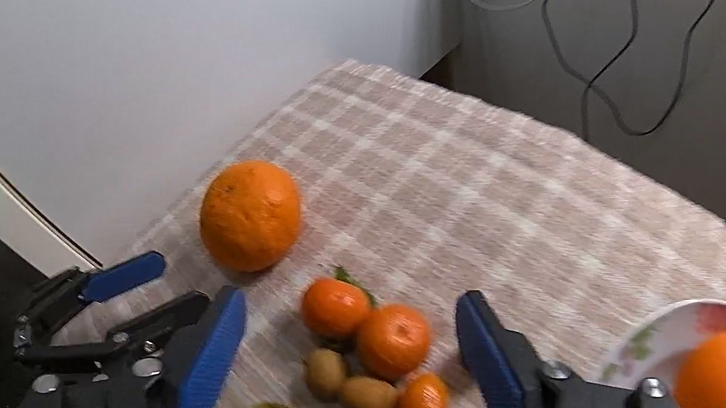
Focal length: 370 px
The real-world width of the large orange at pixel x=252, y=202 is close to 7 centimeters.
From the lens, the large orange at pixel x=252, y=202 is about 22 centimeters away.
